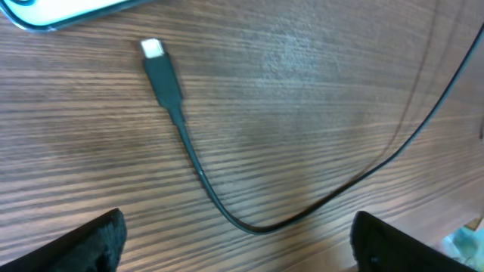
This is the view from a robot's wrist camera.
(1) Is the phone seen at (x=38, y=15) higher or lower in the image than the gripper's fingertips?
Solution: higher
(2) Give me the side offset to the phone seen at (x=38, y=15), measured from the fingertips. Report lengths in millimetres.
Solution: 68mm left
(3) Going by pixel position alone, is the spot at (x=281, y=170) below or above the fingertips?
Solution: above
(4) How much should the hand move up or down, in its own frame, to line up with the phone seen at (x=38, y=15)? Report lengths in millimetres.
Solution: 73mm up
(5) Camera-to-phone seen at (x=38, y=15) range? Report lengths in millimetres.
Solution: approx. 82mm
